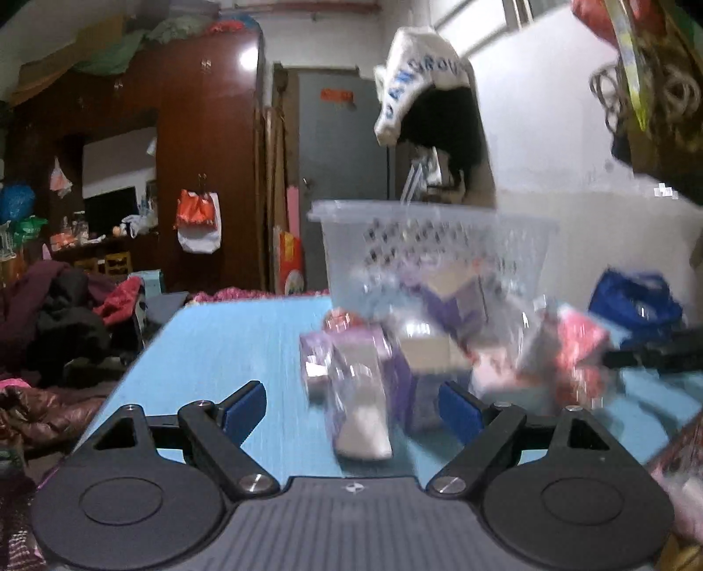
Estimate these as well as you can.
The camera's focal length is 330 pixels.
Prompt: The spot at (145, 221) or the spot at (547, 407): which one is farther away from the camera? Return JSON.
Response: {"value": "spot at (145, 221)"}

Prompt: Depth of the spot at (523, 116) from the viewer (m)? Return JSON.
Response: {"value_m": 0.936}

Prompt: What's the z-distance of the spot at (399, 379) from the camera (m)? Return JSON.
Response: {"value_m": 0.194}

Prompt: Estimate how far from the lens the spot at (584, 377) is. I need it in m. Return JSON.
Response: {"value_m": 0.188}

